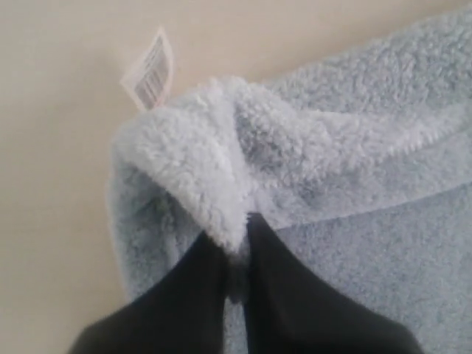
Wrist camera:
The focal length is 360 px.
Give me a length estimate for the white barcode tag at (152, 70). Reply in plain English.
1.0 inches or so.
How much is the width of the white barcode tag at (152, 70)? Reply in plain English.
About 0.7 inches, judging by the image.
